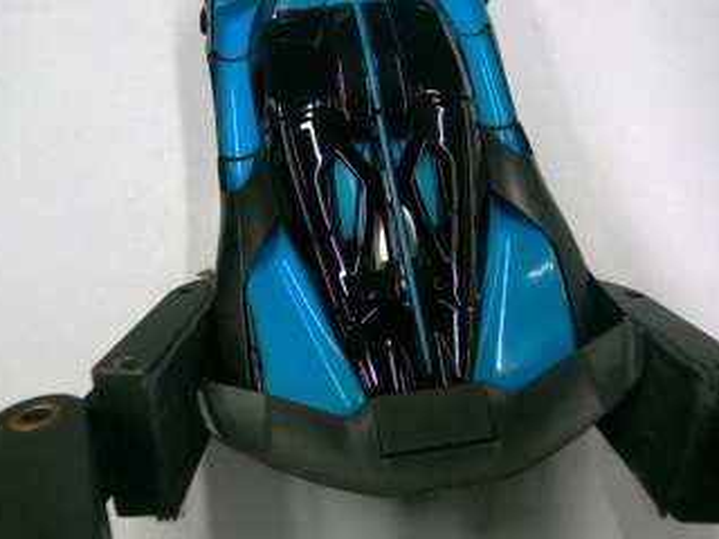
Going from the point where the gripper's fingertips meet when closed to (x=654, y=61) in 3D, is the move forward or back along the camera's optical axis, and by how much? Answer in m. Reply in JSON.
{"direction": "forward", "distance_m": 0.023}

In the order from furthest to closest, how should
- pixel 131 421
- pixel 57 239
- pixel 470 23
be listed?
1. pixel 57 239
2. pixel 470 23
3. pixel 131 421

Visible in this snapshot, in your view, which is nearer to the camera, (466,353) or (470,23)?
(466,353)

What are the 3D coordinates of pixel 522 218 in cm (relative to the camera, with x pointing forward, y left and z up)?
(8.0, -2.6, 0.8)

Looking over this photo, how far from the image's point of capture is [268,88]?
0.084m

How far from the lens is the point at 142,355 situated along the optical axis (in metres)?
0.064

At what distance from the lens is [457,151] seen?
80 mm

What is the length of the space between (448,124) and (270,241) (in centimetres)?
3.5

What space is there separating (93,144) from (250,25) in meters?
0.060

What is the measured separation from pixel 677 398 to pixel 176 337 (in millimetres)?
69

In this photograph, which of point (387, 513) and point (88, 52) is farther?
point (88, 52)

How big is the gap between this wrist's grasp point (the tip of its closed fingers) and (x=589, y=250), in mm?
48

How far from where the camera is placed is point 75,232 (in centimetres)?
11.5

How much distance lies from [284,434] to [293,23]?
0.231 feet

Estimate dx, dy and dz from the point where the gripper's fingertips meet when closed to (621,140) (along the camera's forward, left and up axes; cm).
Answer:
(1.4, -6.0, 4.0)

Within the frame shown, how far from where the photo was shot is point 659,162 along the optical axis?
124mm

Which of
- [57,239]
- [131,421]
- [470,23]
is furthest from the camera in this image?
[57,239]

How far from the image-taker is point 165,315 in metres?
0.075

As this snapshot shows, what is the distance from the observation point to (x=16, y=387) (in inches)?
4.02

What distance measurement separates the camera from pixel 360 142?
0.079 metres

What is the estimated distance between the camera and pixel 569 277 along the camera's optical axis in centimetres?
7.7

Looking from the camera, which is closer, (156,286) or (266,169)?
(266,169)

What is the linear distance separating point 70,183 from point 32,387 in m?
0.050

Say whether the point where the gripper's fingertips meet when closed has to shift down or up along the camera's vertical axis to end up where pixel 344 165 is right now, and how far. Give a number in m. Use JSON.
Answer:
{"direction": "up", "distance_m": 0.023}

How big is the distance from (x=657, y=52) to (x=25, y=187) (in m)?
0.172

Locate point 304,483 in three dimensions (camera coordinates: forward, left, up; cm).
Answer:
(9.6, 1.1, -4.3)

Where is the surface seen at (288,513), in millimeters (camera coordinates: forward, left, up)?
(95, 14, -47)
